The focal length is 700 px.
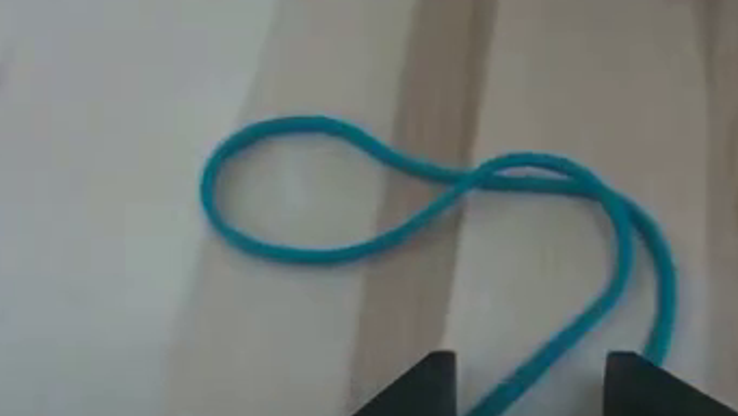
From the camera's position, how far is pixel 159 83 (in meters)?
0.14

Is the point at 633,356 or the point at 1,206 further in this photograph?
the point at 1,206

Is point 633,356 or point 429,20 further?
point 429,20

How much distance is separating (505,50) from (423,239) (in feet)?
0.14

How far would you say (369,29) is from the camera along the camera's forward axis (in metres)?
0.14

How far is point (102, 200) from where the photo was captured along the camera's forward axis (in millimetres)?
126

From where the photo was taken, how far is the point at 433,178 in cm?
12.4

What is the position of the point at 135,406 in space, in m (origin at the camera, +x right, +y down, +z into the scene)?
(-0.035, 0.030, 0.110)

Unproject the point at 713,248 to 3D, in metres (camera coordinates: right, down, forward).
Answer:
(0.060, 0.007, 0.116)

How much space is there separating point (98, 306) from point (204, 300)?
1.6 centimetres

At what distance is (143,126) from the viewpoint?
0.434ft

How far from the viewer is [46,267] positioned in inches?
4.76

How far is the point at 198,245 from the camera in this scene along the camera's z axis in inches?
4.78

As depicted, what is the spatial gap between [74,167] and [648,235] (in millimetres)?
99

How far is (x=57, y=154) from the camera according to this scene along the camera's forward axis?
0.428 ft

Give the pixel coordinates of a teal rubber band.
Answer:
(418, 209)

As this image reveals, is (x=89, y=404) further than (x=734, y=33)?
No

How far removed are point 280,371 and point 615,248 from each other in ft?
0.19
